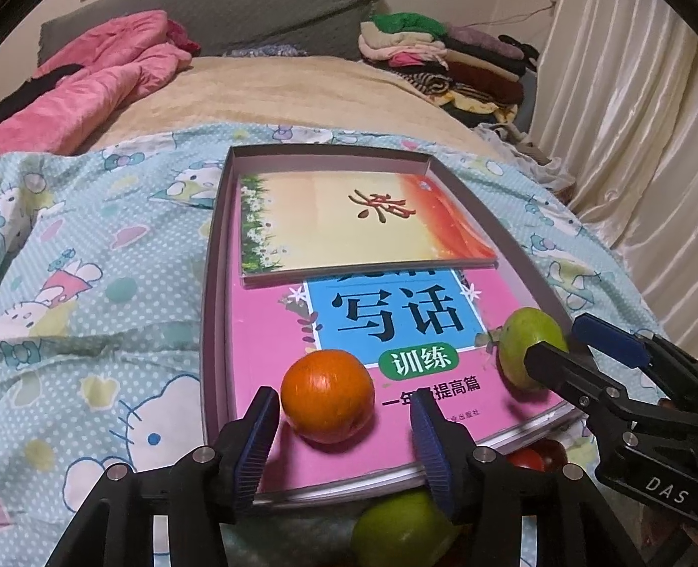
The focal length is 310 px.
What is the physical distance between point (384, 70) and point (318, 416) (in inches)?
67.12

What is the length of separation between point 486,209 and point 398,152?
0.399ft

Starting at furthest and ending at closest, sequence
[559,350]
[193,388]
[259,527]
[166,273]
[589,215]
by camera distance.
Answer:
[589,215] > [166,273] > [193,388] > [559,350] > [259,527]

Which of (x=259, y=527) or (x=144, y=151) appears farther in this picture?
(x=144, y=151)

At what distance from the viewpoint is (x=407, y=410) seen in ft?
0.488

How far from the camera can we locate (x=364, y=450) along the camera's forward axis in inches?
5.16

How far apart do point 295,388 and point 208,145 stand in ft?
1.110

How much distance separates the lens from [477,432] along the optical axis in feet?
0.470

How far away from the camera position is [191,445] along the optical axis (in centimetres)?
11.8

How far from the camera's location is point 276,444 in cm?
12.6

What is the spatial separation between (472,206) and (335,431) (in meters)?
0.252

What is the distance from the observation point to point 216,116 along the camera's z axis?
41.7 cm

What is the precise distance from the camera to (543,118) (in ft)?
4.307

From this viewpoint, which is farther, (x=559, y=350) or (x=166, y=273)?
(x=166, y=273)

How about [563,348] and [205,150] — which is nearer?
[563,348]

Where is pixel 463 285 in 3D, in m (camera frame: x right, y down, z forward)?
(0.087, 0.000, 0.225)

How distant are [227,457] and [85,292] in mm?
165

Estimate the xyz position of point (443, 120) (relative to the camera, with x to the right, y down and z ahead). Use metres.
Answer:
(0.223, -0.393, 0.642)

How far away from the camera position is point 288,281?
19.8 centimetres

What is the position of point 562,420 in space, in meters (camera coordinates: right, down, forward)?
(0.117, 0.071, 0.126)

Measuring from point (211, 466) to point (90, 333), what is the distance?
131 millimetres

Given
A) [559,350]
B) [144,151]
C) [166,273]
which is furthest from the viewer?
[144,151]

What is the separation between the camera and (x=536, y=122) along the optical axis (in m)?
1.345
